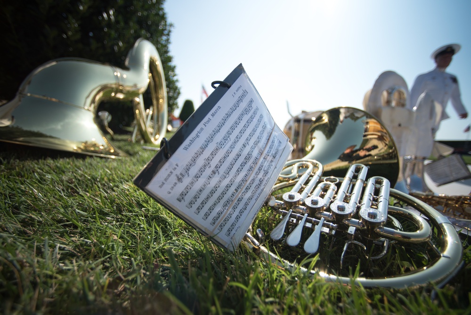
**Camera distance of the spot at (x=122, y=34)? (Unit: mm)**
It's 3937 millimeters away.

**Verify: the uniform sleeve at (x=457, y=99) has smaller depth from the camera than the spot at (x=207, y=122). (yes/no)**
no

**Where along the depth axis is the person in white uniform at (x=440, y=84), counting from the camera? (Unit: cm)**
Its depth is about 306.1 centimeters.

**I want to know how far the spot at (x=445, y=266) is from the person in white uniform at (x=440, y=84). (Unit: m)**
My estimate is 3.249 meters.

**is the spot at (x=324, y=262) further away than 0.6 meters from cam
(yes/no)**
yes

